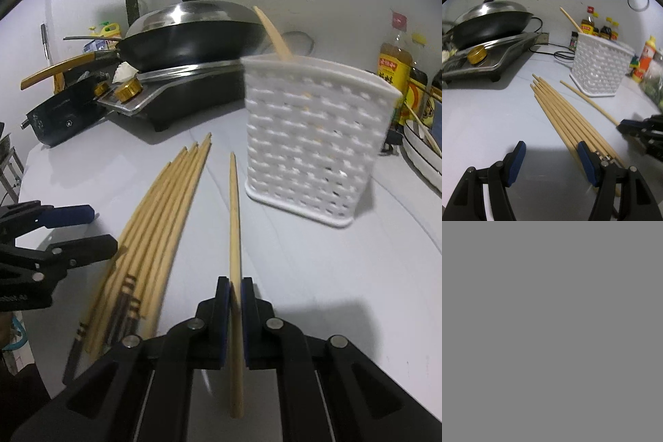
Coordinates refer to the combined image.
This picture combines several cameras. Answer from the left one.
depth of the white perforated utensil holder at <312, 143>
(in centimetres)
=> Maybe 11.5 cm.
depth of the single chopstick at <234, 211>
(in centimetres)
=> Maybe 17.1 cm.
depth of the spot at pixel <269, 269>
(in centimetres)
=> Maybe 13.7 cm.
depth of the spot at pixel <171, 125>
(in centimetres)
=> Maybe 31.4 cm.
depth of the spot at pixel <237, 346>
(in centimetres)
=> Maybe 10.4 cm.
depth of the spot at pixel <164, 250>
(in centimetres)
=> Maybe 15.2 cm.
